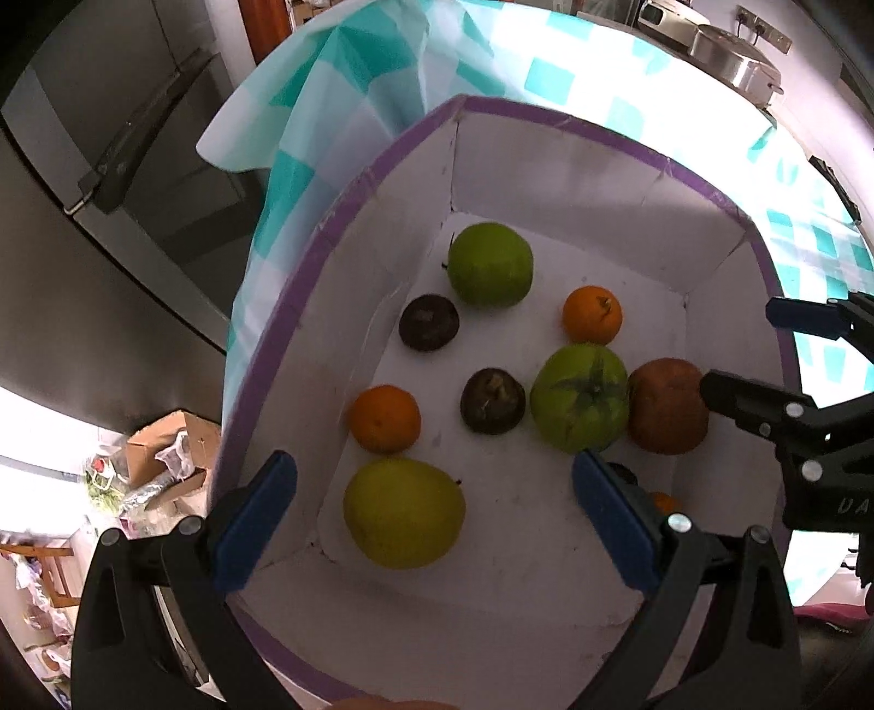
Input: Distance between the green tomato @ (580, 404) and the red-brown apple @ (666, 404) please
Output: 63 mm
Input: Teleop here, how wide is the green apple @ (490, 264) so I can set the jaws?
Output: 59 mm
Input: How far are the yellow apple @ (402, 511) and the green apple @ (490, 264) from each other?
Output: 151 mm
